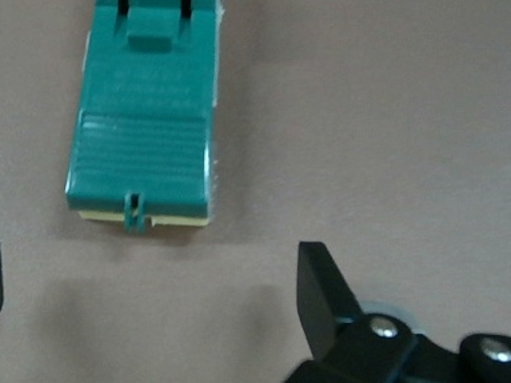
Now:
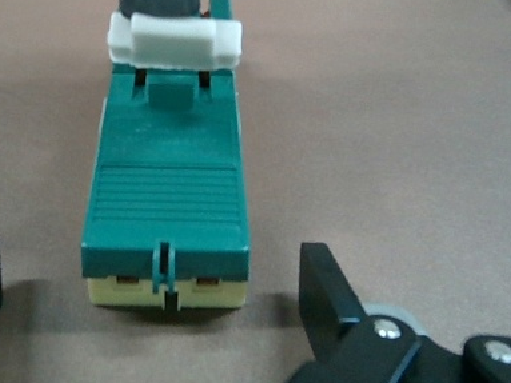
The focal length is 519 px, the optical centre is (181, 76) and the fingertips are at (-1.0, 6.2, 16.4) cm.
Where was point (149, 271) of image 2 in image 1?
[123, 213]
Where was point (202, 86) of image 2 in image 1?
[182, 19]
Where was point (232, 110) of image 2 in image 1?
[210, 51]
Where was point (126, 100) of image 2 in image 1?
[107, 40]
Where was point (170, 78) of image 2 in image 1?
[150, 12]
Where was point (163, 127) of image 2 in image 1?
[141, 72]
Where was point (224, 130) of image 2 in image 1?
[198, 76]
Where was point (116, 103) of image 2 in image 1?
[98, 43]
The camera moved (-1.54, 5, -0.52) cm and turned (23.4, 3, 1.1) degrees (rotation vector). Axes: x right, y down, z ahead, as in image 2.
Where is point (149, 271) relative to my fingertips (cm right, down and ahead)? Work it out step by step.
Same point in image 1: (123, 213)
Lens distortion: small
With the camera's turn undone = (123, 213) rotated by (-23.4, -3, -1.1) degrees = (84, 489)
Parallax in y = 489 − 271 = 218 px
Pixels from centre = 489 − 76 = 413 px
Depth = (focal length × move down − pixels from centre × move ahead) / parallax = (519 × 5 − 413 × (-0.52)) / 218 = (2595 − (-214.76)) / 218 = 2809.76 / 218 = 12.9 cm
Right of the camera = (x − centre x) × depth / focal length = (149 − 181) × 12.9 / 519 = -0.8 cm
Down from the camera = (y − centre y) × depth / focal length = (271 − 76) × 12.9 / 519 = 4.8 cm
From the fingertips = (right, down, depth) − fingertips = (-0.8, 4.8, 12.9) − (-1.0, 6.2, 16.4) = (0.2, -1.4, -3.5) cm
Between the fingers? maybe
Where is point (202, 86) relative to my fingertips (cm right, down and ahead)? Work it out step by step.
Same point in image 1: (182, 19)
Lens distortion: small
With the camera's turn undone = (182, 19) rotated by (-23.4, -3, -1.1) degrees = (155, 236)
Parallax in y = 236 − 86 = 150 px
Pixels from centre = 236 − 76 = 160 px
Depth = (focal length × move down − pixels from centre × move ahead) / parallax = (519 × 5 − 160 × (-0.52)) / 150 = (2595 − (-83.2)) / 150 = 2678.2 / 150 = 17.9 cm
Right of the camera = (x − centre x) × depth / focal length = (202 − 181) × 17.9 / 519 = 0.7 cm
Down from the camera = (y − centre y) × depth / focal length = (86 − 76) × 17.9 / 519 = 0.3 cm
From the fingertips = (right, down, depth) − fingertips = (0.7, 0.3, 17.9) − (-1.0, 6.2, 16.4) = (1.7, -5.9, 1.5) cm
Between the fingers? no
